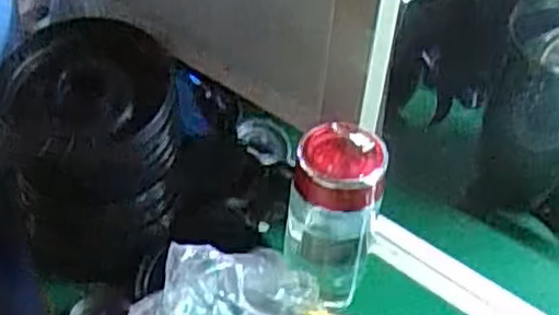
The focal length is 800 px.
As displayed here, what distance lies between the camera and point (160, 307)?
0.569 metres

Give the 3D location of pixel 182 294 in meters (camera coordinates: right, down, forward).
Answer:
(-0.068, 0.096, 0.558)

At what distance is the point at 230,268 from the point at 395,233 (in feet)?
0.787

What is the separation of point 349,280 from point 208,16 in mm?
397

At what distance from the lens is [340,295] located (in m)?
0.689

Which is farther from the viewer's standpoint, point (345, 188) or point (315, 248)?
point (315, 248)

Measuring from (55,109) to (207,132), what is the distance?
0.216 meters

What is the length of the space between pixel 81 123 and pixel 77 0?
15.0 cm

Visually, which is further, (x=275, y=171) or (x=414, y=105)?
(x=414, y=105)

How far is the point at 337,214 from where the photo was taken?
60.7 cm

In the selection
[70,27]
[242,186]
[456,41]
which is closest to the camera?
[70,27]

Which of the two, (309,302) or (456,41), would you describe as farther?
(456,41)

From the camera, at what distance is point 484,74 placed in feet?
2.819

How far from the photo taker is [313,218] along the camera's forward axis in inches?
24.01

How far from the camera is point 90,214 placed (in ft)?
2.167

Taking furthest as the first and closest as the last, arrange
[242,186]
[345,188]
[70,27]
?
[242,186] → [70,27] → [345,188]

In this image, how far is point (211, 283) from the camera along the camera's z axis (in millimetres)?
560

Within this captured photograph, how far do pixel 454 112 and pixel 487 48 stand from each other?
0.081m

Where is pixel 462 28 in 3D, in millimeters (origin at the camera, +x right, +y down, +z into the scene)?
(183, -129, 823)

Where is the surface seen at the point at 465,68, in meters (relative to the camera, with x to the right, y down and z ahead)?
(0.194, -0.093, 0.856)

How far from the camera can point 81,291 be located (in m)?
0.684

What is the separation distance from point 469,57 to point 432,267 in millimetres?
230

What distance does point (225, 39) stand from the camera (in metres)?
0.979
